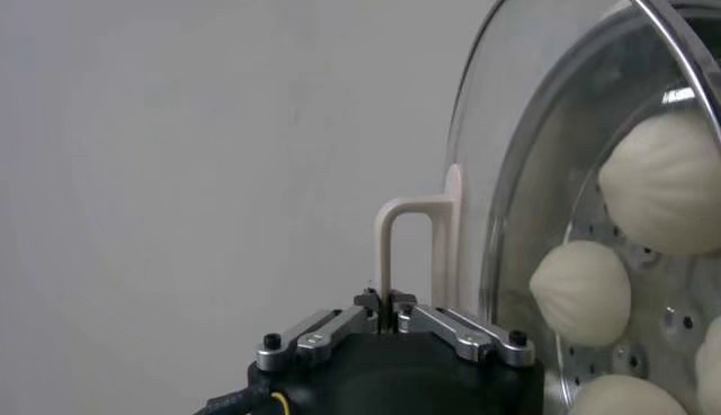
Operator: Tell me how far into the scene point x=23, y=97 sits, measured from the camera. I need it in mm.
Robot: 543 millimeters.
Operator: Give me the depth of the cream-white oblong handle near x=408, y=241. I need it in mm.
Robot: 538 millimeters.
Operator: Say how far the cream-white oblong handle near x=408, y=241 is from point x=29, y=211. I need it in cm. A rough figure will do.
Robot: 57 centimeters.
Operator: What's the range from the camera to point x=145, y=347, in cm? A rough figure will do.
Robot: 56 centimeters.
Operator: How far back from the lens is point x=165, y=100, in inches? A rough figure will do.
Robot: 21 inches.
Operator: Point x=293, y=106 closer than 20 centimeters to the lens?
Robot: No.
